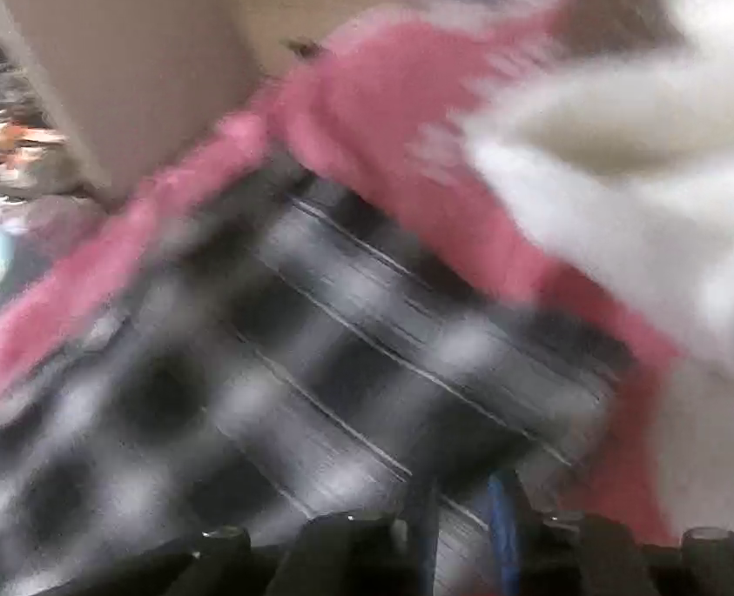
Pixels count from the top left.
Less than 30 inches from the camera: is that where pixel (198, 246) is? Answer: Yes
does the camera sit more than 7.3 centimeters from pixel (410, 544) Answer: Yes
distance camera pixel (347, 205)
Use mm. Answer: 268 millimeters
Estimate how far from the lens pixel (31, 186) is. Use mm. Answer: 1562 millimeters
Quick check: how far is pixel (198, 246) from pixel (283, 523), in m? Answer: 0.148 meters
